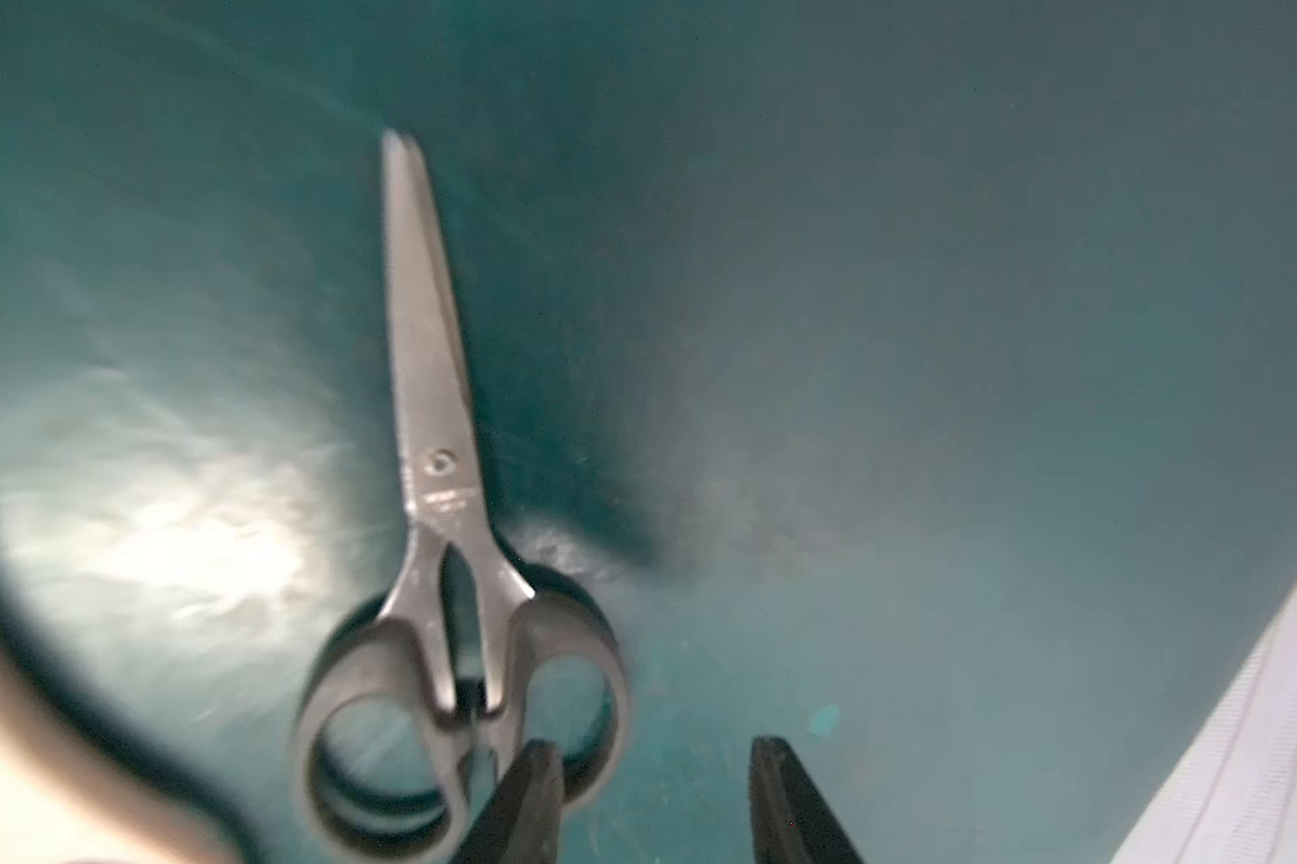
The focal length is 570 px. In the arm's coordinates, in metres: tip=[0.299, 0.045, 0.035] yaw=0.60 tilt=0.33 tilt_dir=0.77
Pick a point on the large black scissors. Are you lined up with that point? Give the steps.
Large black scissors: pixel (392, 661)
Going straight down, the gripper lands at: (590, 676)
Gap right in the picture ≈ -0.036 m
Gap up in the picture ≈ 0.017 m
Picture right, in the arm's axes = (cos(yaw), sin(yaw)) = (cos(0.60), sin(0.60)) = (0.825, 0.565)
Picture up, in the arm's axes = (-sin(yaw), cos(yaw)) = (-0.565, 0.825)
Move = gap right · picture right + gap up · picture up = -0.036 · (0.825, 0.565) + 0.017 · (-0.565, 0.825) = (-0.039, -0.006) m
Goal = tip + move = (0.299, 0.045) + (-0.039, -0.006) = (0.260, 0.039) m
Length of the move = √((-0.039)² + (-0.006)²) = 0.039 m
Lined up (within 0.02 m)? 0.039 ≥ 0.02, so no
